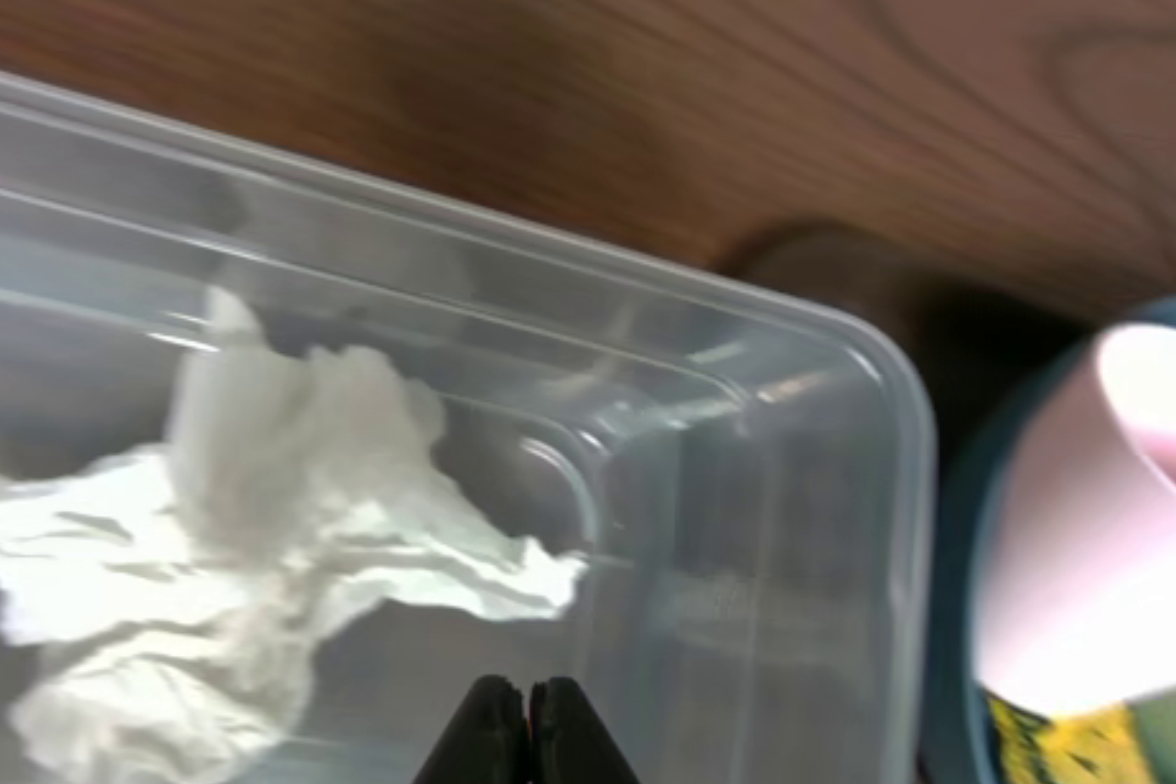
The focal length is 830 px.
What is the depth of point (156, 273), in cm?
20.0
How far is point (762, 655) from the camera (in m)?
0.150
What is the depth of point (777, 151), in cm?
25.9
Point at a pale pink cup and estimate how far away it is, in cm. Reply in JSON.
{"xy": [1154, 576], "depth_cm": 16.9}
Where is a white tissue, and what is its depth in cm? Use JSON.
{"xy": [182, 563], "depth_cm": 16.6}
